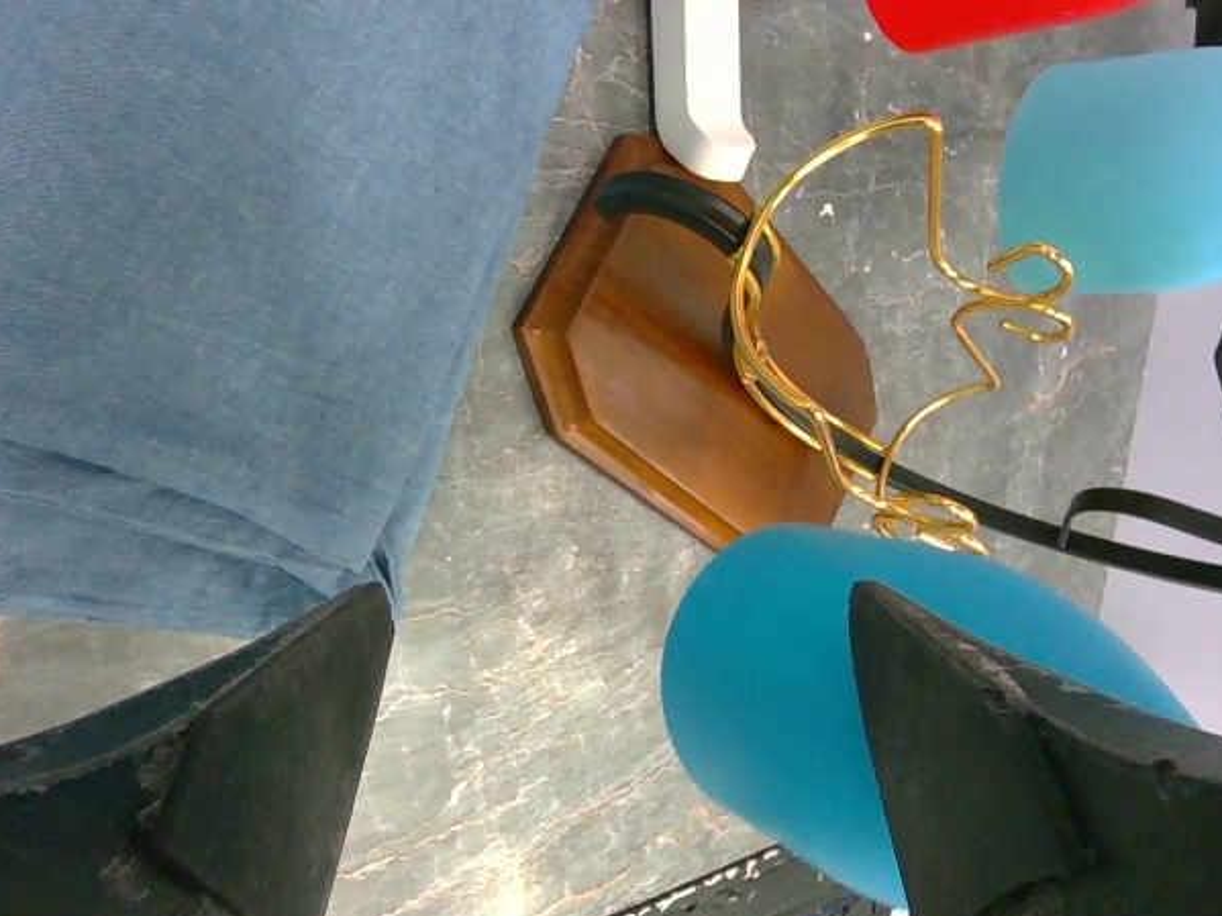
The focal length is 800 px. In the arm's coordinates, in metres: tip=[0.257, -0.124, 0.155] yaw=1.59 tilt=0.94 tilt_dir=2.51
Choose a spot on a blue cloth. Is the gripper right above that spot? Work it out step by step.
Blue cloth: pixel (239, 209)
Spot straight below the gripper: (370, 503)
Offset right in the picture ~ -0.027 m
Offset up in the picture ~ 0.082 m
Picture right, in the arm's axes = (cos(yaw), sin(yaw)) = (cos(1.59), sin(1.59)) = (-0.019, 1.000)
Picture up, in the arm's axes = (-sin(yaw), cos(yaw)) = (-1.000, -0.019)
Move = offset right * picture right + offset up * picture up = -0.027 * (-0.019, 1.000) + 0.082 * (-1.000, -0.019) = (-0.081, -0.029) m
New position = tip + move = (0.257, -0.124) + (-0.081, -0.029) = (0.176, -0.153) m
Distance to move = sqrt((-0.081)**2 + (-0.029)**2) = 0.086 m
Lined up (within 0.02 m)? 0.086 >= 0.02, so no
